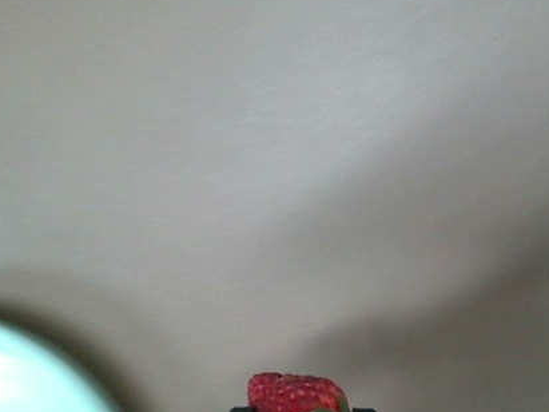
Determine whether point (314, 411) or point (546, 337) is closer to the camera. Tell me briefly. Should be point (314, 411).
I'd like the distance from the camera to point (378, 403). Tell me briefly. About 9.0 in.
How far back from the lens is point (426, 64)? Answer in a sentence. Its depth is about 8.2 in.
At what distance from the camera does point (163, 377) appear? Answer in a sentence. Point (163, 377) sits about 10.0 in away.
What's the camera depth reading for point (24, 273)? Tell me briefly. About 10.5 in from the camera.
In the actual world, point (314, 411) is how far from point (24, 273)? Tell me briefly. Straight line: 7.3 in.
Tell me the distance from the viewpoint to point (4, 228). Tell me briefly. Estimated at 10.4 in.
